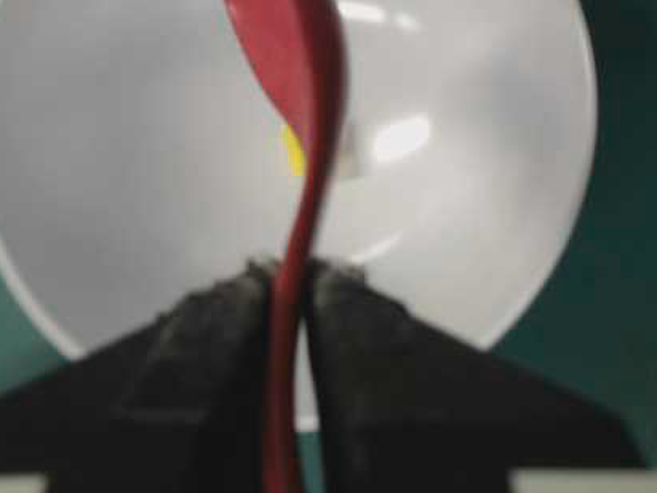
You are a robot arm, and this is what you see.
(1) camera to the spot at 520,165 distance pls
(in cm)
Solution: 25.4 cm
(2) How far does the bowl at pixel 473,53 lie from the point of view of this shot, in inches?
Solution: 10.7 in
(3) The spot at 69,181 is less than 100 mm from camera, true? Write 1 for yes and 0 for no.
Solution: 0
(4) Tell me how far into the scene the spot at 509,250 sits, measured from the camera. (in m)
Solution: 0.247 m
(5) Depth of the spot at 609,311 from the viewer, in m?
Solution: 0.291 m
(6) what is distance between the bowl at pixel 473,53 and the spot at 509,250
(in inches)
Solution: 2.3 in
